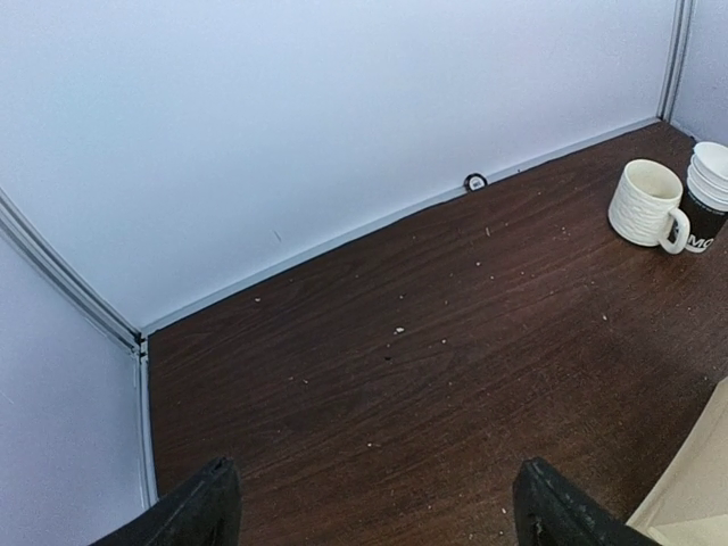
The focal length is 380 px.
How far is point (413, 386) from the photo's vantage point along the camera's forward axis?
40.5 centimetres

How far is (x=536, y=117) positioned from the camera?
565 millimetres

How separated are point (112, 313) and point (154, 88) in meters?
0.361

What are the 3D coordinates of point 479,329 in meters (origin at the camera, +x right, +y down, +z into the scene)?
(0.123, 0.052, 0.431)

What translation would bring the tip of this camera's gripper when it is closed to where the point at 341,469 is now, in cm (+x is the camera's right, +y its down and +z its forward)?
(-3.4, 13.7, 26.9)

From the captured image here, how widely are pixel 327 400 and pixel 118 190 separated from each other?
373 mm

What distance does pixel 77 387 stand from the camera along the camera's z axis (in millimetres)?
387

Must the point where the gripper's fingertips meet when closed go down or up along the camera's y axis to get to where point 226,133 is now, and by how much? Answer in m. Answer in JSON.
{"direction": "up", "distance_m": 0.238}

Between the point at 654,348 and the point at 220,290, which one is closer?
the point at 654,348

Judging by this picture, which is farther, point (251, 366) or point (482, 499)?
point (251, 366)

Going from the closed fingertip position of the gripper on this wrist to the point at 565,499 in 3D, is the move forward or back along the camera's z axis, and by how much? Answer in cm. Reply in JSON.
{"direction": "back", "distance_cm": 2.6}

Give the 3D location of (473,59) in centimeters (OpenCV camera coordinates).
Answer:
(14.0, -31.5, 46.1)

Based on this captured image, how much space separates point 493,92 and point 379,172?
0.215 m

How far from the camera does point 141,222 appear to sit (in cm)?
45.0

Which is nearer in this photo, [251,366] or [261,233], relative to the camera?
[251,366]

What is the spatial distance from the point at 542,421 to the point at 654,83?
0.757 m

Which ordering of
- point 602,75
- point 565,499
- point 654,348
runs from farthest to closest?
point 602,75 > point 654,348 > point 565,499

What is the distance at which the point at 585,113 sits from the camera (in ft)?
1.936

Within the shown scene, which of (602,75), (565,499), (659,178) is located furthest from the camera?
(602,75)

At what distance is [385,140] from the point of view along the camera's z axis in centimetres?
51.0

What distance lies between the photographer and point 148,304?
0.542 metres

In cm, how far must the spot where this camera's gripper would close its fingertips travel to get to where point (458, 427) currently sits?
30.1

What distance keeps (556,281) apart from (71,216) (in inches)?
25.43

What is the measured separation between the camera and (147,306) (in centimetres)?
54.4

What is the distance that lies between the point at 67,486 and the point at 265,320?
339 mm

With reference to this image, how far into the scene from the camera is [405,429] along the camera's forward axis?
1.237 ft

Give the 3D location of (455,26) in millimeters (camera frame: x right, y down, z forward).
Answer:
(108, -340, 419)
